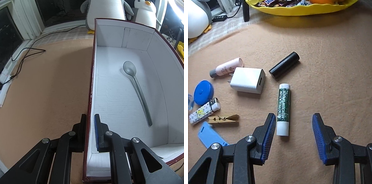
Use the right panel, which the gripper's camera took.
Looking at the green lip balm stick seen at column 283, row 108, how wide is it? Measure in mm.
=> Looks like 16 millimetres.
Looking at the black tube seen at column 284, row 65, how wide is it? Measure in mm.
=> Looks like 18 millimetres.
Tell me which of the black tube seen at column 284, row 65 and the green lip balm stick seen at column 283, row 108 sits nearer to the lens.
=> The green lip balm stick is in front.
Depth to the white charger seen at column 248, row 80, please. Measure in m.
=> Depth: 0.161 metres.
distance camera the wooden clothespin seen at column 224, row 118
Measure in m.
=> 0.152 metres, roughly.
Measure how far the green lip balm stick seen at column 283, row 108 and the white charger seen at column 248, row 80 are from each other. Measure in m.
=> About 0.065 metres, straight-line.
